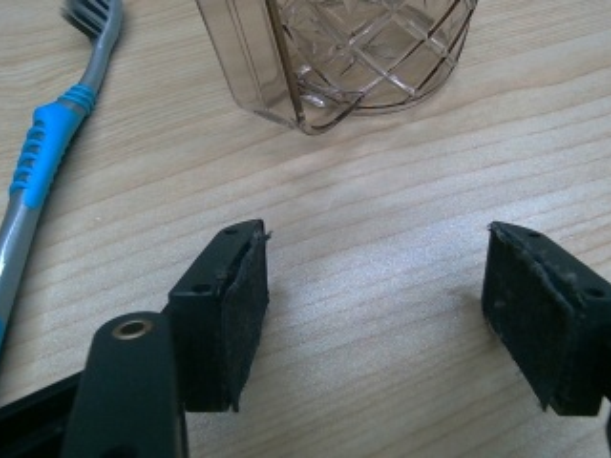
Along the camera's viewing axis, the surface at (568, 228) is 11cm out.
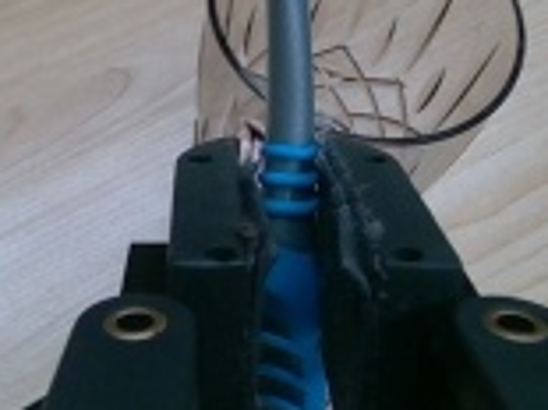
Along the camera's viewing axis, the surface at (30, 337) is 23cm out.
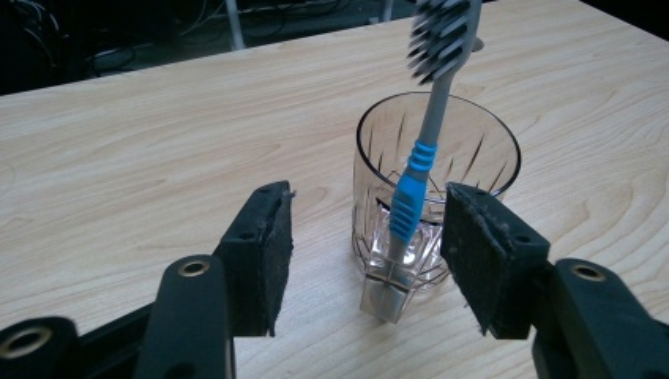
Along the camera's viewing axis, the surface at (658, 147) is 31cm out.
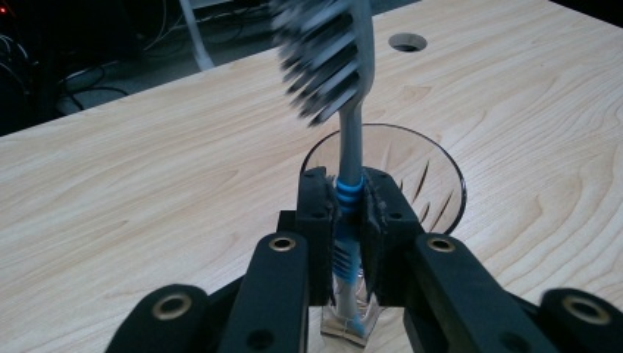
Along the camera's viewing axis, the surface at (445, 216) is 16cm out.
